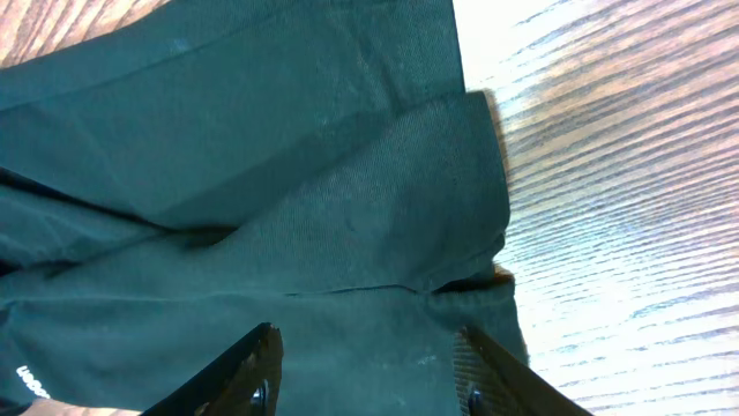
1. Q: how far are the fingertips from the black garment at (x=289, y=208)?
11.4 cm.
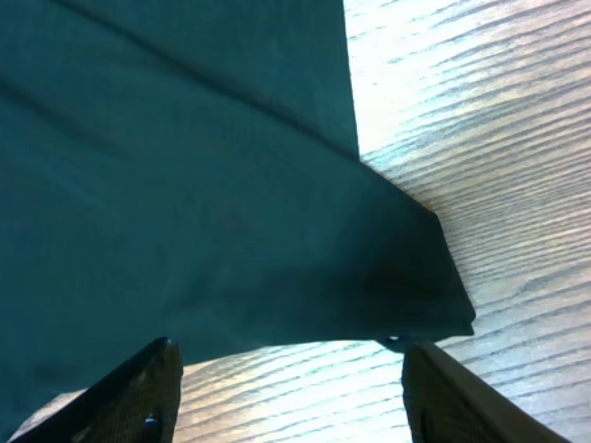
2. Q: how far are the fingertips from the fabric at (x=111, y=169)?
21.3 cm.
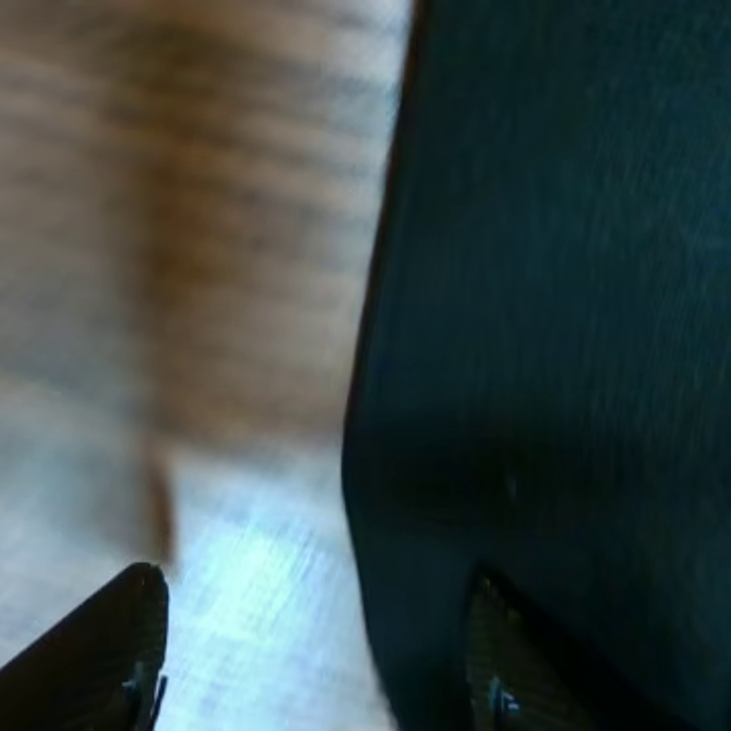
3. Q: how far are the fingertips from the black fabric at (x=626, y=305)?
6.3 cm.
